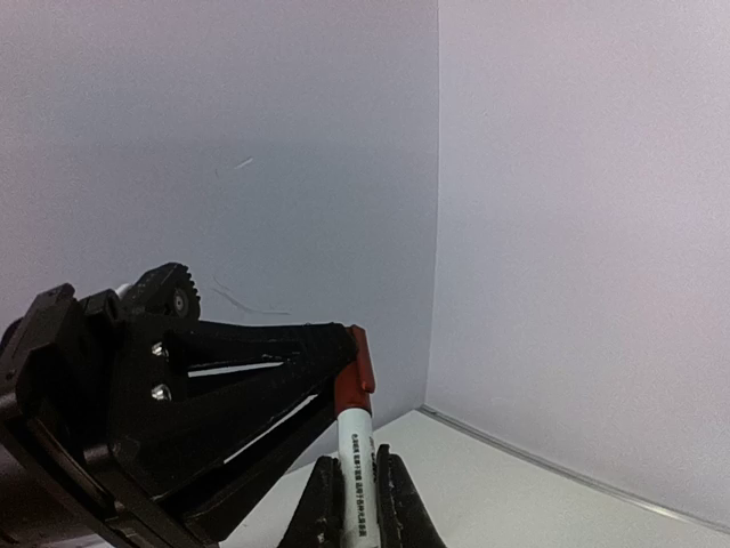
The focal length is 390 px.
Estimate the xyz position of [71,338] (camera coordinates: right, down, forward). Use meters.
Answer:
(-0.082, 0.018, 0.092)

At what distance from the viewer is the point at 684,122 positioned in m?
0.362

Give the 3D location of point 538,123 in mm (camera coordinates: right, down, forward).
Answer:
(282, -233, 531)

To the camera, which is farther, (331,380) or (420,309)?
(420,309)

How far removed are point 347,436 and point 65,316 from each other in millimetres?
88

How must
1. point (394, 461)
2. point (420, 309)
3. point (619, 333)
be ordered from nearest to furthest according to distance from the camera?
1. point (394, 461)
2. point (619, 333)
3. point (420, 309)

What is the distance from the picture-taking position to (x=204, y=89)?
15.82 inches

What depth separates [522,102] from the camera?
0.542m

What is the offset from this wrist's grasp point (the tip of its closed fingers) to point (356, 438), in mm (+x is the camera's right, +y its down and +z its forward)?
(-2, -8, 4)

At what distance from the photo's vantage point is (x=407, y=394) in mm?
752

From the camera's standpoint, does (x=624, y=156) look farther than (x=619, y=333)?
No

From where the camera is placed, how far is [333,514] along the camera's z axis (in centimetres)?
7.0

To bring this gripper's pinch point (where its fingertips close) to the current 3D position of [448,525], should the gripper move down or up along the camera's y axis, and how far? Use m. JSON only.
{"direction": "down", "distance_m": 0.282}

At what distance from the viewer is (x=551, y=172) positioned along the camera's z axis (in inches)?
20.92

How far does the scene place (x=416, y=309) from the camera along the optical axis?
719mm

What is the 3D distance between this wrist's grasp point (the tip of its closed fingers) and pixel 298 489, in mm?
501

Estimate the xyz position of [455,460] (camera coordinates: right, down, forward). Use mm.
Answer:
(163, 303, 581)

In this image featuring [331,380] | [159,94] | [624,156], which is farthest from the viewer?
[624,156]

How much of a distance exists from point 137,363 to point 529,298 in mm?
594

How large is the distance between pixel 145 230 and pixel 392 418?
569 millimetres

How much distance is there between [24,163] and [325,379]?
15.65 inches

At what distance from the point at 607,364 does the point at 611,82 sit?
0.411m

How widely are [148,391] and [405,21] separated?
684 millimetres

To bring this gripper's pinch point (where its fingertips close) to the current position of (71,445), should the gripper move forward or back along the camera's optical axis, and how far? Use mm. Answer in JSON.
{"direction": "back", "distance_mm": 17}

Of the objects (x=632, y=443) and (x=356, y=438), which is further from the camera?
(x=632, y=443)

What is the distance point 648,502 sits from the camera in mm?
418

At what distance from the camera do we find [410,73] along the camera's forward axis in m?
0.606
